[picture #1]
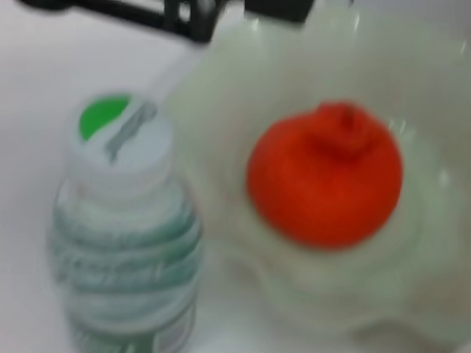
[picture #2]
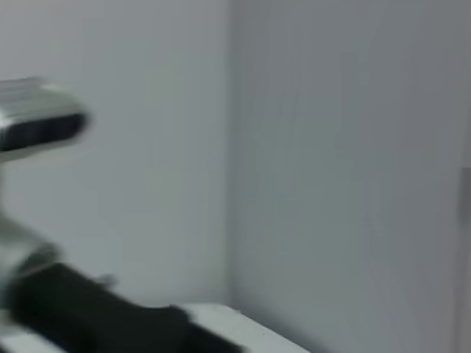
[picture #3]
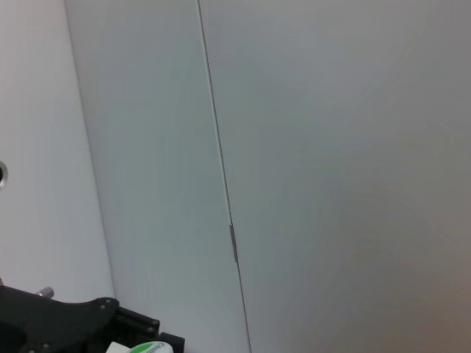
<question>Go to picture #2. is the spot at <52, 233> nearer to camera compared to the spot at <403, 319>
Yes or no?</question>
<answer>No.</answer>
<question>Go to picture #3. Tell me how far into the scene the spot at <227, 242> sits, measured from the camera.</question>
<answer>64.5 centimetres.</answer>
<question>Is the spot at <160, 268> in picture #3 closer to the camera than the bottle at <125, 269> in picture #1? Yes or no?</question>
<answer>No.</answer>
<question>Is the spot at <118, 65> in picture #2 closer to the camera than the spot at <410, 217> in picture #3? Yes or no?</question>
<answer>No.</answer>
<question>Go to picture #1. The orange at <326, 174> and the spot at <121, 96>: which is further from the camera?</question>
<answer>The orange at <326, 174>.</answer>
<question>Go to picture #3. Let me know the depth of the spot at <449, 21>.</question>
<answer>37.9 centimetres.</answer>
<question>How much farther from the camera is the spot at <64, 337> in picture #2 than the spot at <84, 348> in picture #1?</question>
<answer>21.4 centimetres.</answer>
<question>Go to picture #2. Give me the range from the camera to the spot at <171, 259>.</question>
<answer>100.6 centimetres.</answer>
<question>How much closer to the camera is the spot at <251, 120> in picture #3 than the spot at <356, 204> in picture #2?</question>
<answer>23.1 centimetres.</answer>
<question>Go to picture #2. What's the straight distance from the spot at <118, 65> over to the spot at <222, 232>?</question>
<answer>22.8 centimetres.</answer>
